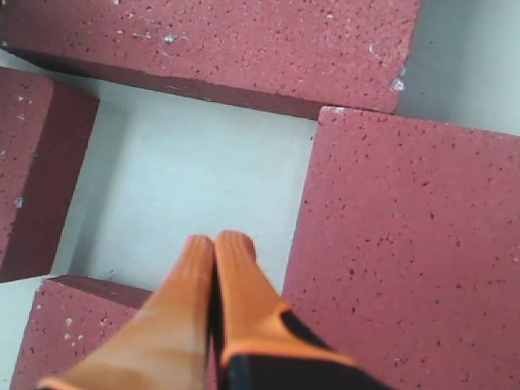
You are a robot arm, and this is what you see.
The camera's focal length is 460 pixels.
The distance from the camera to the brick seen at x=5, y=132 is 27.3 cm.
The side of the gripper that the brick seen at x=5, y=132 is on is the left.
